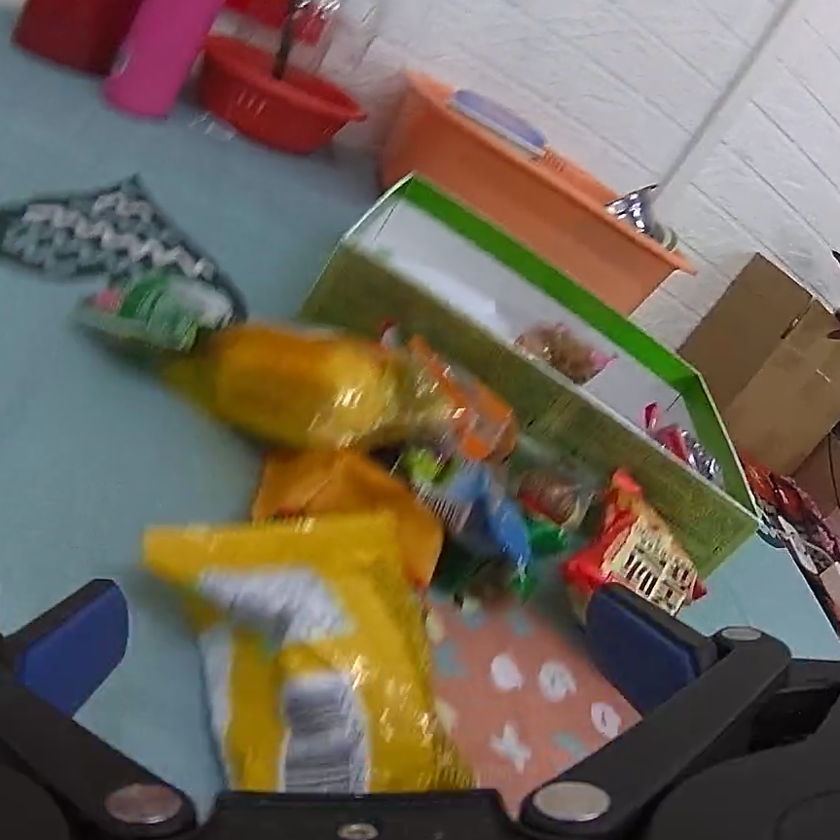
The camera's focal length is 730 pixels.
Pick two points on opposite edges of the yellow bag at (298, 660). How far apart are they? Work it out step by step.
Real size ≈ 6.5 cm
Endpoints: (206, 686), (424, 627)
Apparent size = √((424 − 206)² + (686 − 627)²) = 226 px
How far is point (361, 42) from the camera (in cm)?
68.3
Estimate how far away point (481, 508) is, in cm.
25.6
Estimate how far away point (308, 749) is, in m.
0.169
